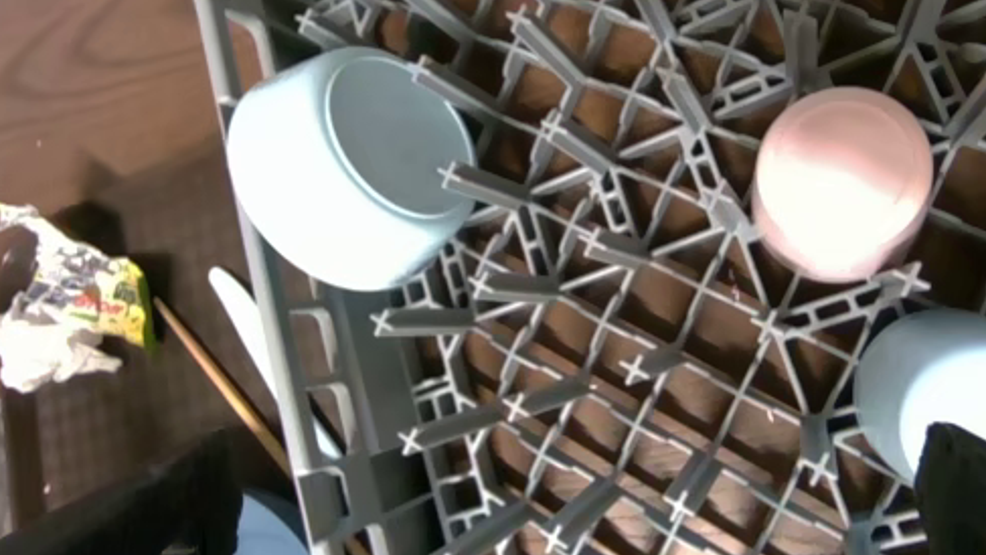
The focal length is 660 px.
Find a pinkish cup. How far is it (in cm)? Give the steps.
Pixel: (843, 163)
Endpoints: (754, 184), (930, 184)
Size in the image = 930 − 754 = 176 px
Real size ≈ 5.7 cm
Depth = focal length × real size ÷ size in the image = 660 × 5.7 ÷ 176 = 21.4 cm
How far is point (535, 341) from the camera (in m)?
0.363
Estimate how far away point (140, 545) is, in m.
0.068
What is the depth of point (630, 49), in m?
0.361
